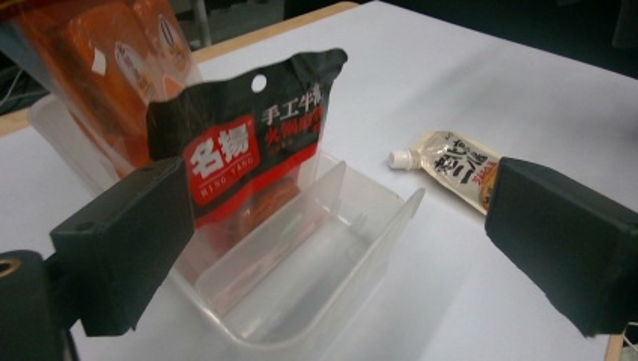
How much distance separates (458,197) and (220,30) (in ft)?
7.18

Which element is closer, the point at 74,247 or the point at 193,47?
the point at 74,247

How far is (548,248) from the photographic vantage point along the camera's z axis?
71mm

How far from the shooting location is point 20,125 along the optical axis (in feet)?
1.18

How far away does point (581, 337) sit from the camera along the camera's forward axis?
8.49 inches

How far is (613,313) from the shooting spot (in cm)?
6.1

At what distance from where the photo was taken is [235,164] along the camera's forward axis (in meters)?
0.16

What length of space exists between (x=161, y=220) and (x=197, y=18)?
1.98 metres

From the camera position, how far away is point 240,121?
6.00 inches

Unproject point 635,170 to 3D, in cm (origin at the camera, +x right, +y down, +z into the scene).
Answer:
(32.8, -1.1, 33.6)

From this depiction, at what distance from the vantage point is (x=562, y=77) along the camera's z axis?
1.568 feet

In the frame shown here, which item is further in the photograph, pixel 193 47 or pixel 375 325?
pixel 193 47

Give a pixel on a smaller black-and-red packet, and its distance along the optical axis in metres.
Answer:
(249, 158), 0.168 metres

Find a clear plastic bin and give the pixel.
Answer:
(315, 279)

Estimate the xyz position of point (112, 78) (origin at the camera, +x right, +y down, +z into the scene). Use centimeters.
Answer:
(-9.2, -4.6, 14.5)

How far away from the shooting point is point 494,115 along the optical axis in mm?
397

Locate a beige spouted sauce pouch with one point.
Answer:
(455, 167)

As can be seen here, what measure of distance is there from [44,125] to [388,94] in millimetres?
348

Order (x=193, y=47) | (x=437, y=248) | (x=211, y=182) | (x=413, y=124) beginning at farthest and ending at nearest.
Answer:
(x=193, y=47) → (x=413, y=124) → (x=437, y=248) → (x=211, y=182)

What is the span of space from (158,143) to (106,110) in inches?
1.52
